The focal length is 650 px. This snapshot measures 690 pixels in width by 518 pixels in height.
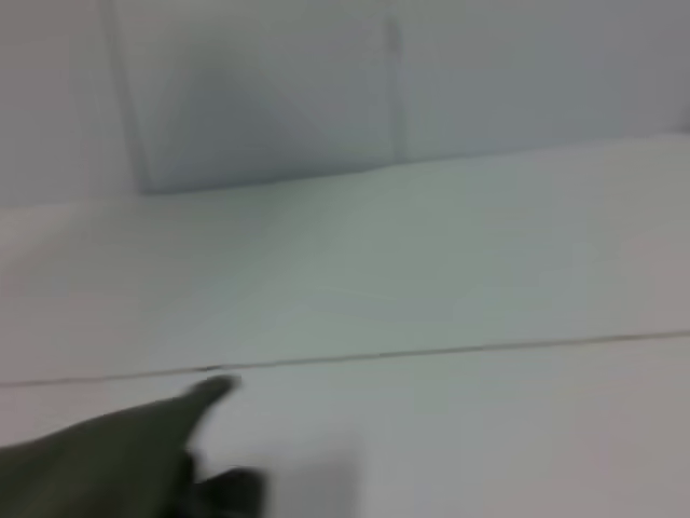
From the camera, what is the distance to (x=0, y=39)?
3.101 feet

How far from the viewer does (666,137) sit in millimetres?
844

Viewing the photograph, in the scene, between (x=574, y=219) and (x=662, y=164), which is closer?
(x=574, y=219)

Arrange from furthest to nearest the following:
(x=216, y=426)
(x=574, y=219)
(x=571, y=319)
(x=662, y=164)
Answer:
(x=662, y=164) → (x=574, y=219) → (x=571, y=319) → (x=216, y=426)

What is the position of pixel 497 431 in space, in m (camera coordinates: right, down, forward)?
(0.071, 0.083, 0.320)

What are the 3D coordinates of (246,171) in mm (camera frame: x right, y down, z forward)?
(-156, -132, 970)

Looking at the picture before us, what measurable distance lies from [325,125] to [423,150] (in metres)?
0.144

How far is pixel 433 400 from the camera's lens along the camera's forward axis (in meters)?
0.355

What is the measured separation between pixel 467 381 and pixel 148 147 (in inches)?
29.45

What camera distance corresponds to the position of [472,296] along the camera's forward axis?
483mm

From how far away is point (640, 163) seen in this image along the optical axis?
812mm

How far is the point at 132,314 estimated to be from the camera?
554mm

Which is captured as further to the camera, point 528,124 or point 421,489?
point 528,124

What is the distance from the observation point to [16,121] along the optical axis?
0.989 meters

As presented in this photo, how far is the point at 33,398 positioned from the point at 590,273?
399mm

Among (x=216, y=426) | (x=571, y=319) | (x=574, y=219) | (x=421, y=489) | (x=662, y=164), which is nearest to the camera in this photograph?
(x=421, y=489)

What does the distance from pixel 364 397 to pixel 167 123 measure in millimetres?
709

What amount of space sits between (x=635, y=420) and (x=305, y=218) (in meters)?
0.524

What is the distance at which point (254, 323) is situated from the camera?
0.494 meters

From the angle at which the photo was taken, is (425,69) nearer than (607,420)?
No

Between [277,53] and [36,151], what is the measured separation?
0.407 metres

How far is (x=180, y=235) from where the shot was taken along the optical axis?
0.795m

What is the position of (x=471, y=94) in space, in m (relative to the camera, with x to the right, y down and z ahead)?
(0.162, -0.224, 0.884)
